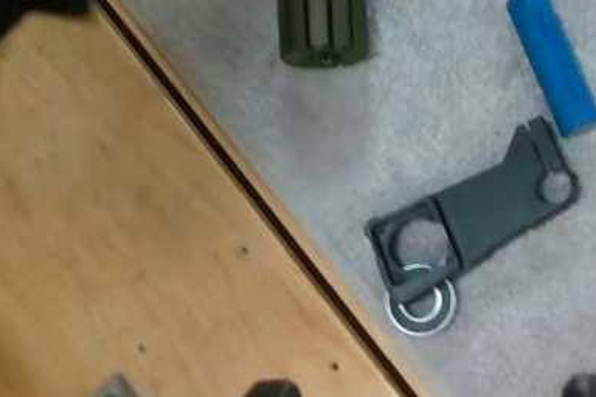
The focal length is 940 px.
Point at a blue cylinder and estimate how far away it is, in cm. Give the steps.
Position in the image: (547, 45)
Edge pixels: (534, 69), (572, 53)
Size in the image = √((572 - 534)² + (69 - 53)²) = 41 px
Actual size ≈ 1.7 cm
Depth = focal length × actual size / size in the image = 940 × 1.7 / 41 = 39.0 cm
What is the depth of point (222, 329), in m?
0.442
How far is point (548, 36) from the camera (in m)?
0.400
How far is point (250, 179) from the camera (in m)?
0.450
